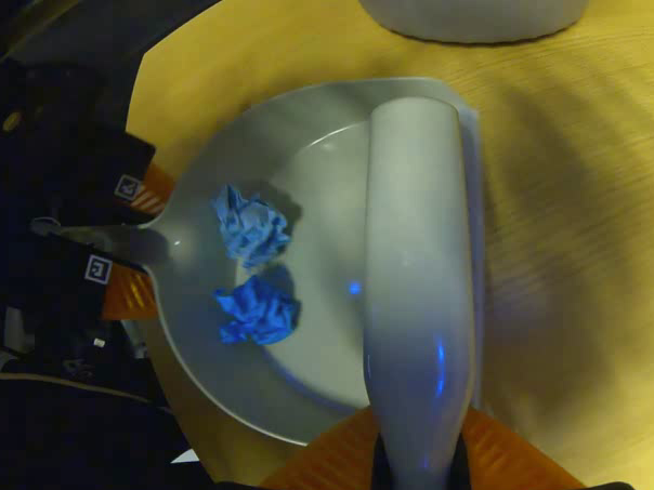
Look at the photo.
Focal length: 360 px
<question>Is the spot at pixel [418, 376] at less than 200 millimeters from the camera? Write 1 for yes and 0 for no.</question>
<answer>1</answer>
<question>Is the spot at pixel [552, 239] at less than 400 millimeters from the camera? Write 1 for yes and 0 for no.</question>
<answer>1</answer>
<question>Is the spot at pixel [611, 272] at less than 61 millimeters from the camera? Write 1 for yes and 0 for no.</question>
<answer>0</answer>
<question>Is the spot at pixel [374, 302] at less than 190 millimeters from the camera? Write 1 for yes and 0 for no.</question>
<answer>1</answer>
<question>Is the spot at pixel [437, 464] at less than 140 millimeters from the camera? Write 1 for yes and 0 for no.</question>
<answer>1</answer>
